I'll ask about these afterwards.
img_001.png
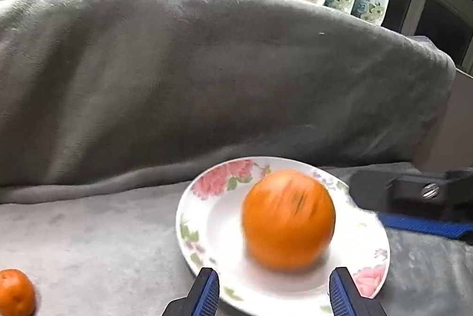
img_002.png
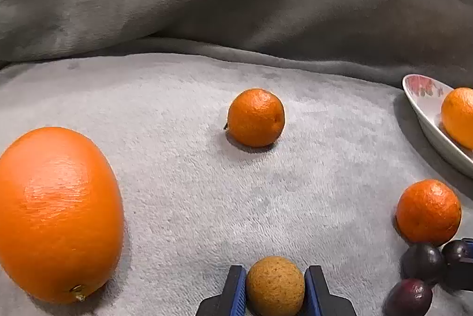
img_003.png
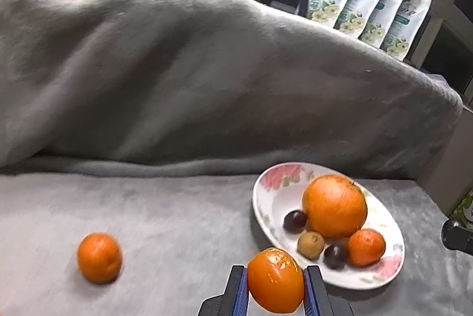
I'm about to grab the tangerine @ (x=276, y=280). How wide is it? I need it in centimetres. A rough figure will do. About 2cm.
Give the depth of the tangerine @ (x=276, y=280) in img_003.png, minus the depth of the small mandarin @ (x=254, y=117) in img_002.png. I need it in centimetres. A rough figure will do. -5cm.
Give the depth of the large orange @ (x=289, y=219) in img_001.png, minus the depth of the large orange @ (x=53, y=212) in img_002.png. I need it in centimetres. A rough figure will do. 12cm.
